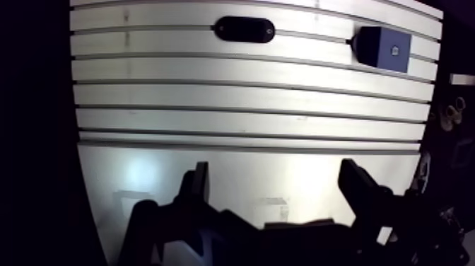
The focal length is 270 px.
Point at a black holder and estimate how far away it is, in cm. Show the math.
Pixel: (244, 30)
Endpoints: (210, 27), (275, 31)
Apparent size = √((275 - 210)² + (31 - 27)²) = 65 px
Actual size ≈ 11.3 cm
Distance = focal length × actual size / apparent size = 270 × 11.3 / 65 = 46.9 cm
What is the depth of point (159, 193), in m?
0.552
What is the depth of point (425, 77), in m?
0.486
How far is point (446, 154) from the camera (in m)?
1.685
